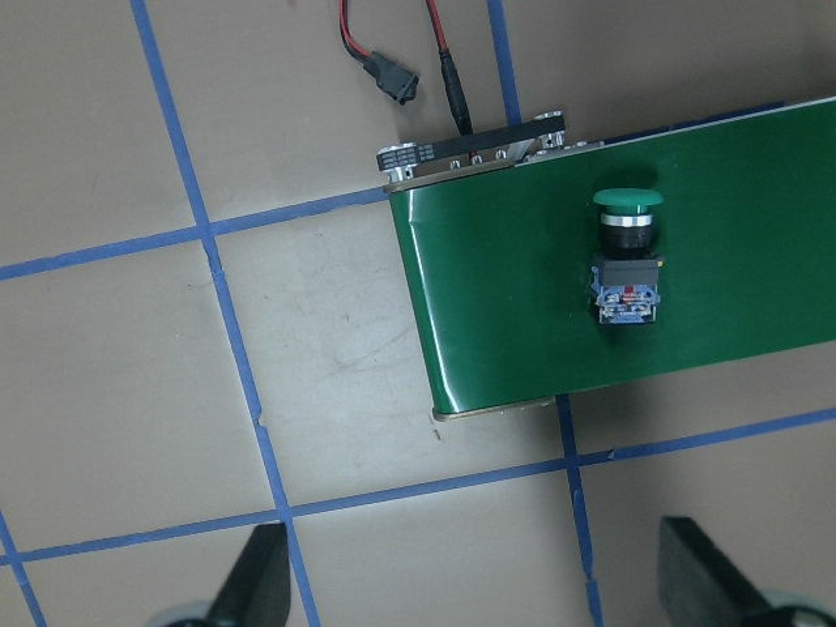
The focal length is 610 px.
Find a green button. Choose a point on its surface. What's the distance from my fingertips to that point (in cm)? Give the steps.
Where the fingertips would meet: pixel (468, 533), depth ≈ 16.0 cm
Green button: pixel (622, 201), depth ≈ 35.3 cm
Forward = object depth − fingertip depth = 35.3 − 16.0 = 19.3 cm
Right of the fingertips ≈ 10.4 cm
Down from the fingertips ≈ -12.4 cm
Straight-line distance = √(forward² + right² + down²) = √(19.3² + 10.4² + (-12.4)²) = 25.2 cm
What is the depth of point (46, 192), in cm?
44.4
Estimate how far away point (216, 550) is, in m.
0.511
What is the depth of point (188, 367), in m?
0.474
